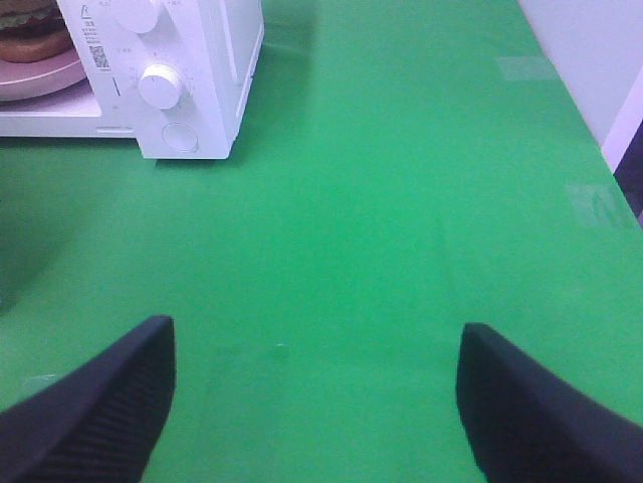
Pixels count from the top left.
Q1. I'd like to know which is nearer the camera: the surface at x=213, y=430 or the burger at x=31, y=24.
A1. the surface at x=213, y=430

Q2. I'd like to know which is nearer the camera: the surface at x=117, y=455 or the microwave at x=201, y=81.
A2. the surface at x=117, y=455

Q3. I'd like to know which is nearer the camera: the surface at x=174, y=146 or the surface at x=216, y=296.
A3. the surface at x=216, y=296

